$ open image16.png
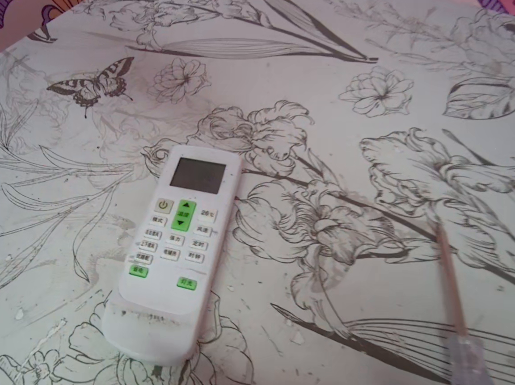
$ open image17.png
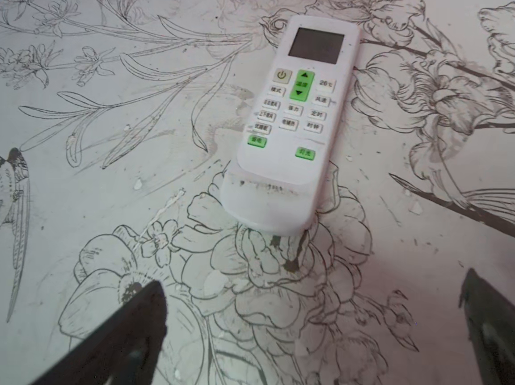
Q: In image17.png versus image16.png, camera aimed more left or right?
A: Left
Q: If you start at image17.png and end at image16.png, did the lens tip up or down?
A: Up
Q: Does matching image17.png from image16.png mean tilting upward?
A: No
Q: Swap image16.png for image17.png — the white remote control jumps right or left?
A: Right
